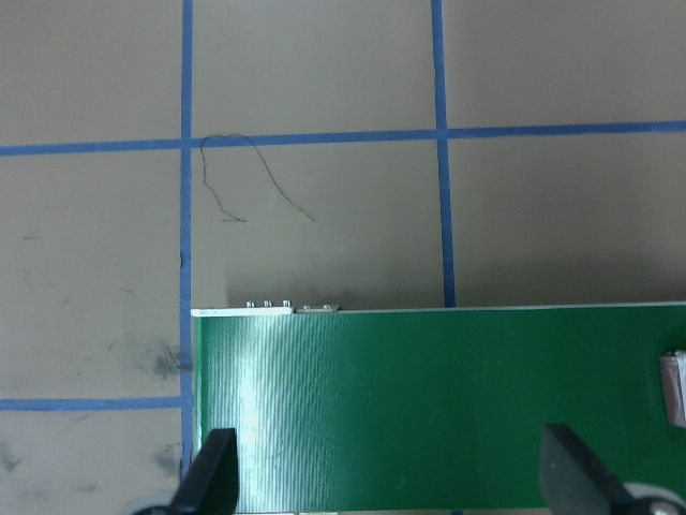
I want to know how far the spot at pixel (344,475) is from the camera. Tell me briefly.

Somewhere near 377 millimeters.

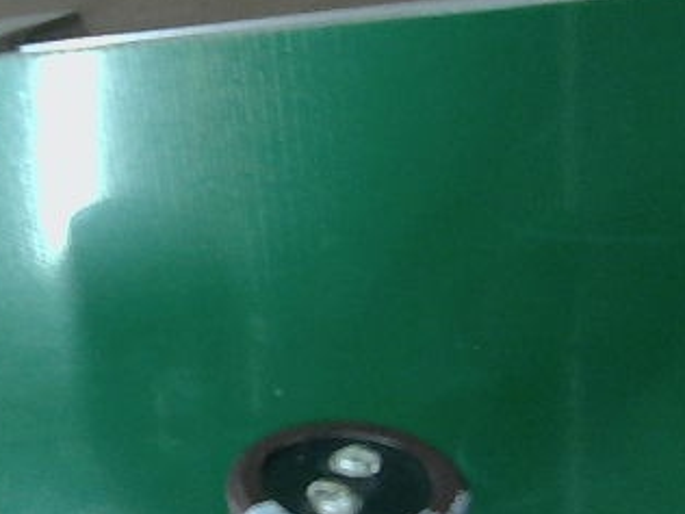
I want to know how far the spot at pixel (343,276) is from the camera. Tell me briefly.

Somewhere near 162 millimeters.

